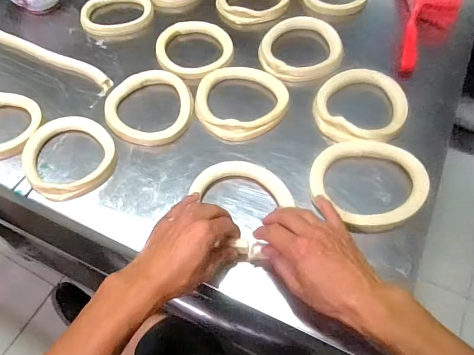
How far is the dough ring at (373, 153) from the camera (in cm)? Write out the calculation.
Endpoints: (309, 185), (431, 185)
Actual size ≈ 16.6 cm
Apparent size = 431 − 309 = 122 px
Focal length ≈ 380 px
Distance = focal length × actual size / apparent size = 380 × 16.6 / 122 = 51.7 cm
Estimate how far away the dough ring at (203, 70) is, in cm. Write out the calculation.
Endpoints: (155, 50), (233, 50)
Actual size ≈ 14.5 cm
Apparent size = 233 − 155 = 78 px
Distance = focal length × actual size / apparent size = 380 × 14.5 / 78 = 70.6 cm
